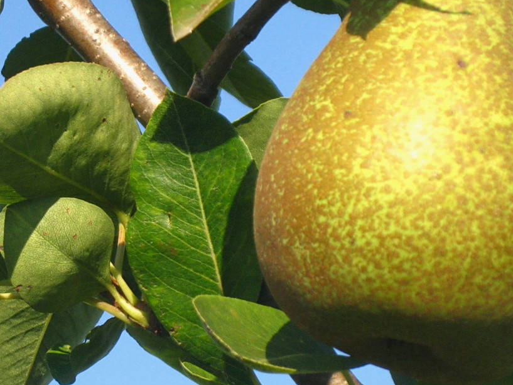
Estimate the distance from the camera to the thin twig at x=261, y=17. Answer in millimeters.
approx. 366 mm
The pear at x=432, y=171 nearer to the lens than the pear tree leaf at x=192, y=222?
yes
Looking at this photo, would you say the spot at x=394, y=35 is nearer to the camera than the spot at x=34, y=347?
yes
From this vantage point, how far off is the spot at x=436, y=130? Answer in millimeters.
approx. 302 mm
